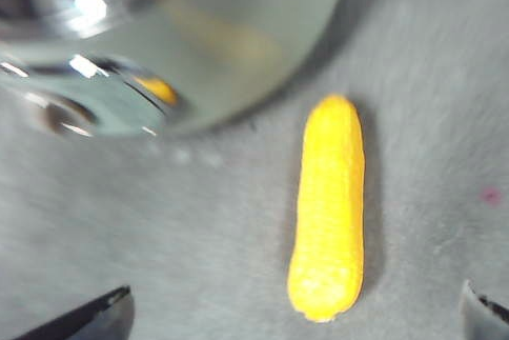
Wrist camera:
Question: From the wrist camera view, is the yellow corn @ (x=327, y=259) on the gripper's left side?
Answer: Nope

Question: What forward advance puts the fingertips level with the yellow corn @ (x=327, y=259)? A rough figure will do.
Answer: I'd say 4 in.

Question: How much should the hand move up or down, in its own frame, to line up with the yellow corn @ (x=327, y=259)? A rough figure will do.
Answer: Shift 2 in down.

